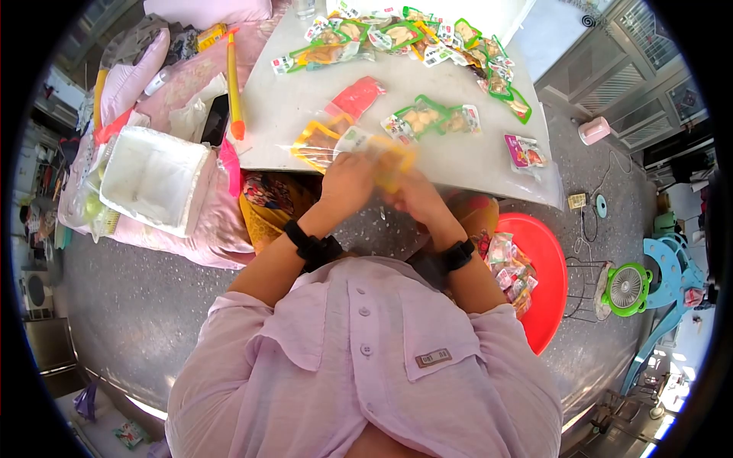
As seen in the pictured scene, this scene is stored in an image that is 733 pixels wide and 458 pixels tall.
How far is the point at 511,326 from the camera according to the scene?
0.864 ft

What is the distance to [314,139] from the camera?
41.2cm

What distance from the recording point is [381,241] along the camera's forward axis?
877 mm

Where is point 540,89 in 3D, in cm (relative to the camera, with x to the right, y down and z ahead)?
(110.3, -89.3, 97.3)

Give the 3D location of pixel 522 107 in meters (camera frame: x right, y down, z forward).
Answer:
(0.406, -0.318, 0.449)

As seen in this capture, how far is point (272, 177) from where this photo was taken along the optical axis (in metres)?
0.483

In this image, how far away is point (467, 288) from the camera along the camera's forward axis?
342 millimetres

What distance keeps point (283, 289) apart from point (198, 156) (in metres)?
0.387

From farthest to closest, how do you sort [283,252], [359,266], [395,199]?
[395,199] → [359,266] → [283,252]

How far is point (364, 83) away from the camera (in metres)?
0.436

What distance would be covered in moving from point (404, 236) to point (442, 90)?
22.48 inches

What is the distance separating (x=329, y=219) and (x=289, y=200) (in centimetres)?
21.2

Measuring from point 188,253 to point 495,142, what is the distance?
0.758 m

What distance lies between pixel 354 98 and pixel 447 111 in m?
0.192

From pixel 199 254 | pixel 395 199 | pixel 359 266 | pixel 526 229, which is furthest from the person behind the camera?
pixel 526 229

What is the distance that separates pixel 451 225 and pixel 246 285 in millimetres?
314

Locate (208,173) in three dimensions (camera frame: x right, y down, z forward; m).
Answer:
(-0.372, -0.131, 0.446)

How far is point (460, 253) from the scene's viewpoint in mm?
342

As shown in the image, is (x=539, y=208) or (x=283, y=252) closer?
(x=283, y=252)

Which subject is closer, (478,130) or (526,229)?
(478,130)

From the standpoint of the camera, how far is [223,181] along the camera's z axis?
1.493 feet

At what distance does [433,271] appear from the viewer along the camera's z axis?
1.220 ft
